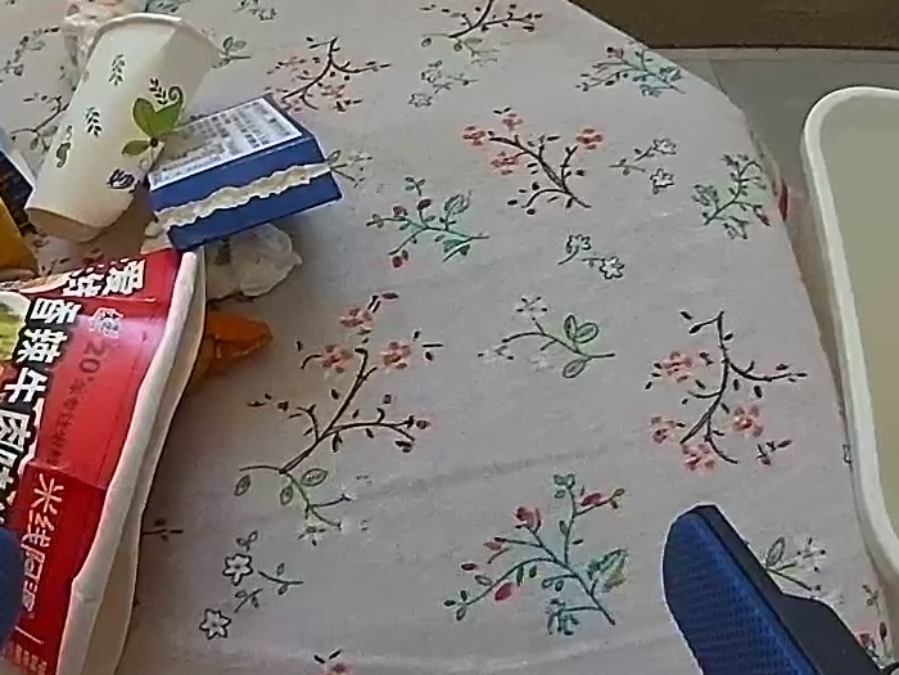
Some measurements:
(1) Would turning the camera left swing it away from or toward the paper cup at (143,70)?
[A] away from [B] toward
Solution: B
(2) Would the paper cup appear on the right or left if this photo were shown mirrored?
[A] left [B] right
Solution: B
